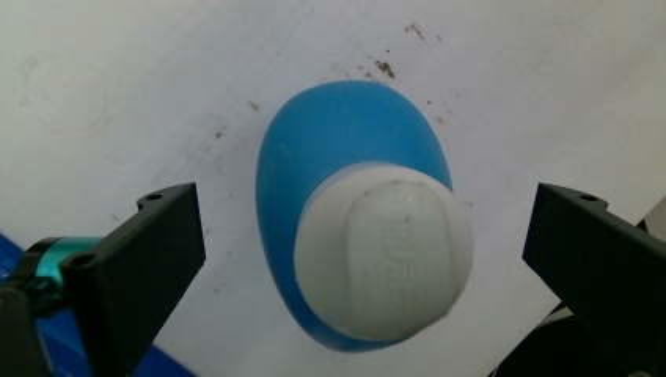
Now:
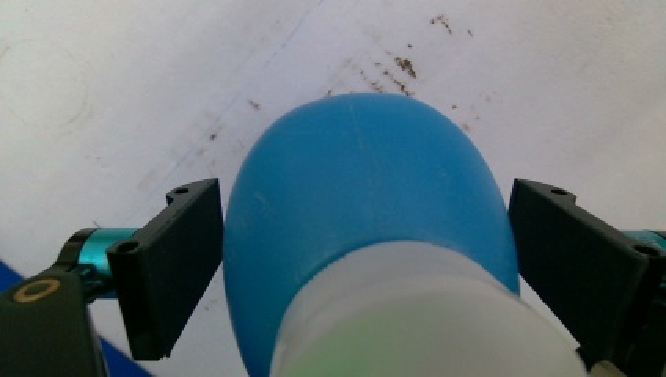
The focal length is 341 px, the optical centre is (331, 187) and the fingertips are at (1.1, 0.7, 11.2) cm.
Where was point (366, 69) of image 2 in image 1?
[351, 72]
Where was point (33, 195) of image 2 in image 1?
[58, 193]
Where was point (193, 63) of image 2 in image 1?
[200, 71]
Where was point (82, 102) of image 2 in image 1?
[101, 109]
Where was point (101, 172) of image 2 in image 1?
[119, 170]
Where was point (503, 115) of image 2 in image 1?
[471, 108]
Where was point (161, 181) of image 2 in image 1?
[173, 176]
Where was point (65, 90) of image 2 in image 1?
[86, 98]
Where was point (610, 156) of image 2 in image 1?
[567, 141]
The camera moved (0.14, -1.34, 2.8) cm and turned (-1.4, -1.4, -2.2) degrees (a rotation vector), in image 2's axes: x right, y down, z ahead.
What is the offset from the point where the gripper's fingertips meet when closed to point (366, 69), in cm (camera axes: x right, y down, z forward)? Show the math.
In image 1: (351, 72)
Lens distortion: small
With the camera's turn undone = (351, 72) rotated by (1.4, 1.4, 2.2) degrees = (364, 63)
Shift in y = 63 - 69 = -6 px, too small to triangulate
Estimated depth ≈ 20.4 cm
Right of the camera = (x - centre x) · depth / focal length = (366 - 331) · 20.4 / 341 = 2.1 cm
Down from the camera = (y - centre y) · depth / focal length = (69 - 187) · 20.4 / 341 = -7.1 cm
Offset = (right, down, depth) - fingertips = (2.1, -7.1, 20.4) - (1.1, 0.7, 11.2) = (1.0, -7.8, 9.2) cm
If I closed now, would that point be between the fingertips? no
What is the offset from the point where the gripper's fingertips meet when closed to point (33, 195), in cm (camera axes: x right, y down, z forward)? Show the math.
In image 1: (58, 193)
Lens distortion: small
With the camera's turn undone = (58, 193) rotated by (1.4, 1.4, 2.2) degrees = (71, 175)
Shift in x = 71 - 33 = 38 px
Pixels from centre = 71 - 331 = -260 px
Depth = (focal length · move right - pixels from centre · move ahead) / shift = (341 · 0.14 - (-260) · 2.8) / 38 = (47.74 - (-728)) / 38 = 775.74 / 38 = 20.4 cm
Right of the camera ≈ -18.0 cm
Down from the camera ≈ 0.5 cm
Offset = (right, down, depth) - fingertips = (-18.0, 0.5, 20.4) - (1.1, 0.7, 11.2) = (-19.1, -0.2, 9.2) cm
If I closed now, would that point be between the fingertips? no
